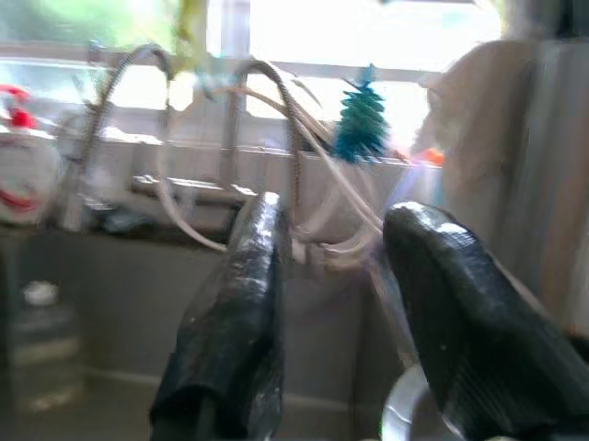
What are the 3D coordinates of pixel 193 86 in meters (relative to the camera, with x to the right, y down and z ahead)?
(-0.135, -0.175, 0.496)

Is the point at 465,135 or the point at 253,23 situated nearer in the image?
the point at 465,135

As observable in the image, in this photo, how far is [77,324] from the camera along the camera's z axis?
0.497 metres

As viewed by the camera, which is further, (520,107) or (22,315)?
(22,315)

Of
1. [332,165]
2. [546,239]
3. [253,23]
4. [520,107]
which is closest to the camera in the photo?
[546,239]

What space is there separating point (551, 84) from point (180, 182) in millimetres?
418

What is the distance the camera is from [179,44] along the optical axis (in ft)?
1.613

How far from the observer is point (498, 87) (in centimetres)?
35.8

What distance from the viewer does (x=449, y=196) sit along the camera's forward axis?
0.390 metres

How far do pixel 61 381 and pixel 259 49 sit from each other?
53.7cm

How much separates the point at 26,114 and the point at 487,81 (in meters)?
0.595

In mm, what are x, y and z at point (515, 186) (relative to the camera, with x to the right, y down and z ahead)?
(192, -26, 317)

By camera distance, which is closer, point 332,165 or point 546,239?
point 546,239

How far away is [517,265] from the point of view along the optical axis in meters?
0.303

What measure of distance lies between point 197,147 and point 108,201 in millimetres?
158

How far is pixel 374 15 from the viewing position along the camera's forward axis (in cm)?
50.3

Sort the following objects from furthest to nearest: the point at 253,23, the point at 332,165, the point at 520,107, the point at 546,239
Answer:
the point at 253,23 → the point at 332,165 → the point at 520,107 → the point at 546,239

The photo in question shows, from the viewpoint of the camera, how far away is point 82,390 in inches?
20.38

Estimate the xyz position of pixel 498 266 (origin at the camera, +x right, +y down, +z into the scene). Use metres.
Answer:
(0.036, 0.009, 0.064)

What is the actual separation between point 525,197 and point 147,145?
48.7 centimetres

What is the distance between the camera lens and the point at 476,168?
370 mm

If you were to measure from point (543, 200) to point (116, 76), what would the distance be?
0.414 meters

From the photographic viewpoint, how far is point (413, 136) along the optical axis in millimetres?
516
